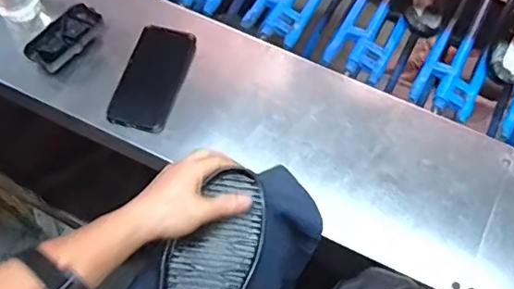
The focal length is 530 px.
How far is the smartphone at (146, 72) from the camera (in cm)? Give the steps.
Edge pixels: (173, 29), (131, 128)
True size across the view ≈ 14.7 cm
Size in the image = √((173 - 131)² + (128 - 29)²) = 108 px
Distance = focal length × true size / size in the image = 530 × 14.7 / 108 = 72.1 cm
